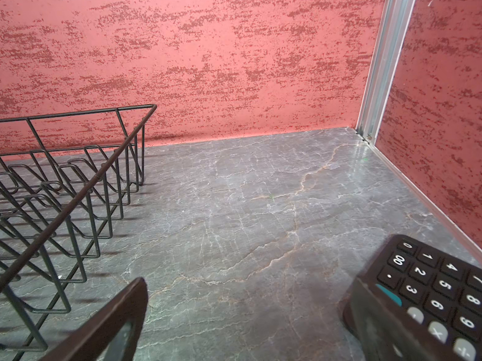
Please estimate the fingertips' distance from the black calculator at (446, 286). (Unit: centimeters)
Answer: 19.0 cm
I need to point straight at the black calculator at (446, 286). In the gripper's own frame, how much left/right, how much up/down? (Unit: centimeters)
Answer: right: 16.9 cm and down: 7.1 cm
